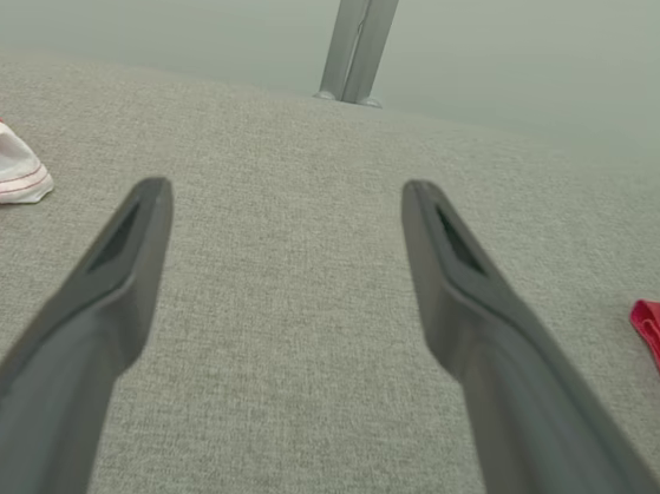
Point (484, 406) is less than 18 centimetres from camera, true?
yep
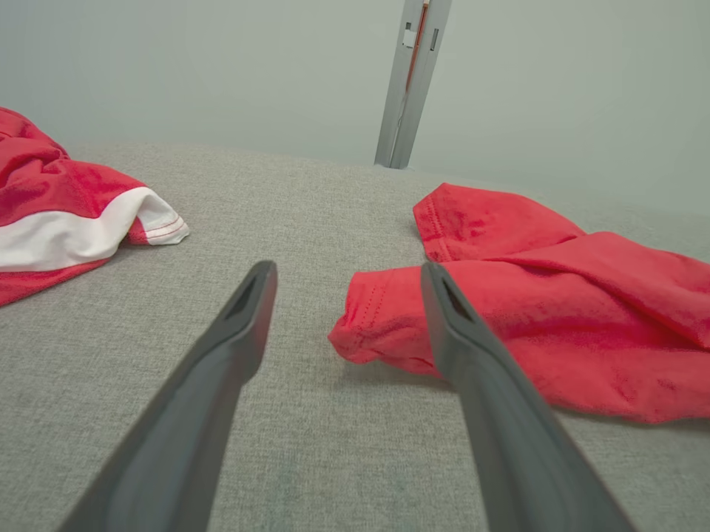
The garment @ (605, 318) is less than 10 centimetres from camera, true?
nope
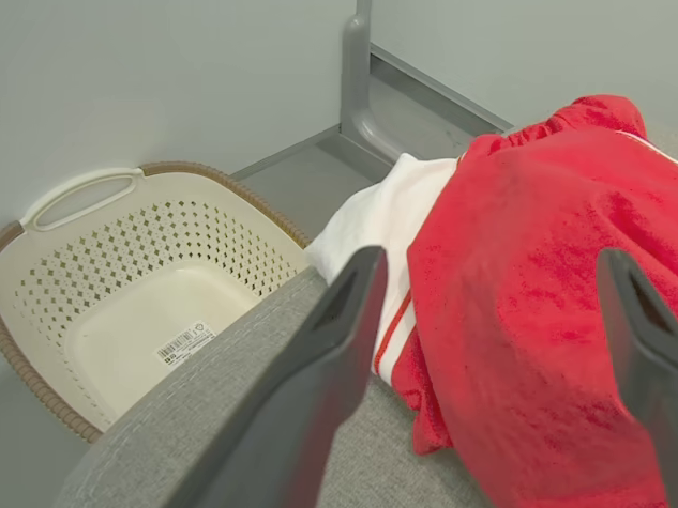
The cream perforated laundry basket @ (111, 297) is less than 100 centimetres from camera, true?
yep
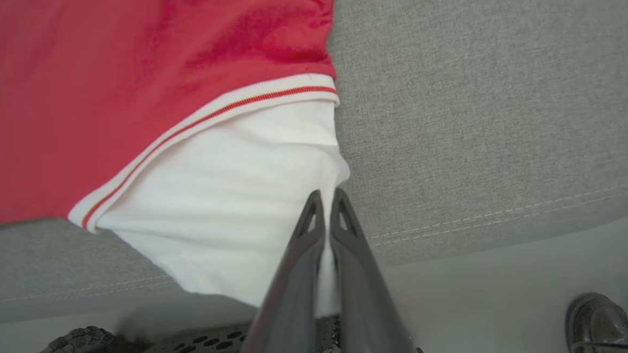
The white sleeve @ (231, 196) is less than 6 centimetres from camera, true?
nope
